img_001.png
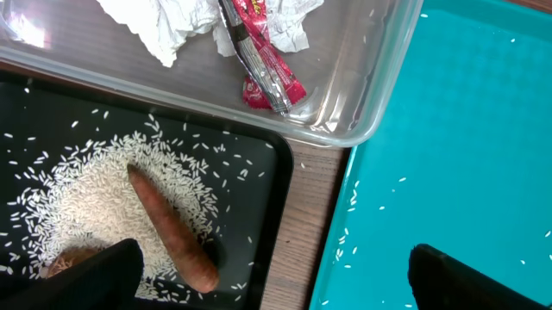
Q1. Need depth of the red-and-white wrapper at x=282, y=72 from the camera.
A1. 21.5 centimeters

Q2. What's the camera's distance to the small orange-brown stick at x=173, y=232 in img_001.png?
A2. 23.0 centimeters

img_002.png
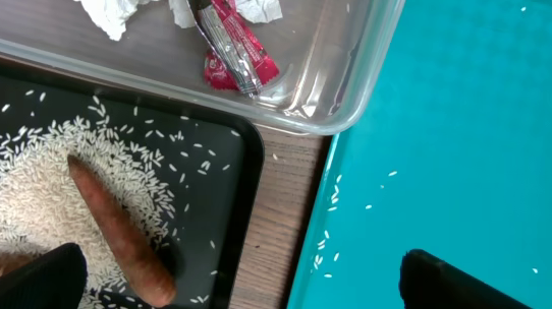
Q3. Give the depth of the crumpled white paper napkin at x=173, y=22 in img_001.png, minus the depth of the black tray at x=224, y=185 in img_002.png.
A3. -6.2 centimeters

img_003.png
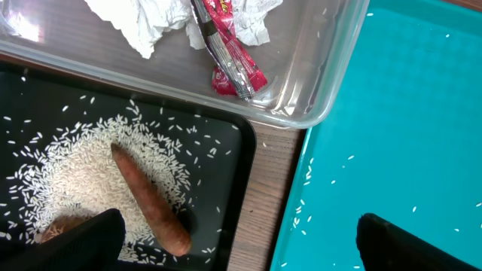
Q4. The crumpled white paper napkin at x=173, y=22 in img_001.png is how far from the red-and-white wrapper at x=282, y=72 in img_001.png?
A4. 8.4 centimeters

